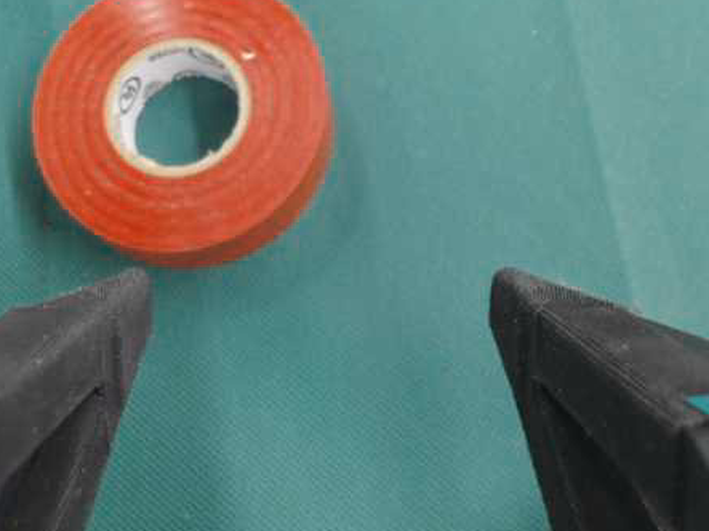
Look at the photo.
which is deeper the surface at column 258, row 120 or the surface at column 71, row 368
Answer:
surface at column 258, row 120
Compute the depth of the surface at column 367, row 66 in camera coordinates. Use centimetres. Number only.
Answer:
26.9
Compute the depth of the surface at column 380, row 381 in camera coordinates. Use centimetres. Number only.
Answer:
24.8
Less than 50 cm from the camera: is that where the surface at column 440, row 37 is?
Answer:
yes
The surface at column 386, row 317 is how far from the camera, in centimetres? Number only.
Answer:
25.2
